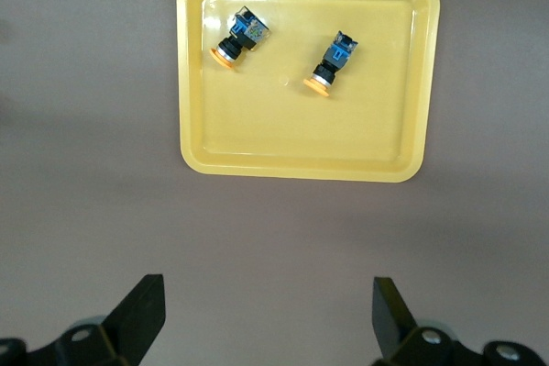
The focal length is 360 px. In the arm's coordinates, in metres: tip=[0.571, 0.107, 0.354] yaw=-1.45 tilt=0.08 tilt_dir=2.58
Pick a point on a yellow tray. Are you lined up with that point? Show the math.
Yellow tray: pixel (251, 121)
Going straight down, the gripper lands at: (298, 152)
Gap right in the picture ≈ -0.067 m
Gap up in the picture ≈ 0.045 m
Picture right, in the arm's axes = (cos(yaw), sin(yaw)) = (cos(-1.45), sin(-1.45)) = (0.121, -0.993)
Picture up, in the arm's axes = (-sin(yaw), cos(yaw)) = (0.993, 0.121)
Move = gap right × picture right + gap up × picture up = -0.067 × (0.121, -0.993) + 0.045 × (0.993, 0.121) = (0.037, 0.072) m
New position = tip + move = (0.571, 0.107) + (0.037, 0.072) = (0.608, 0.179) m
Length of the move = √(0.037² + 0.072²) = 0.081 m
Lined up (within 0.02 m)? 0.081 ≥ 0.02, so no
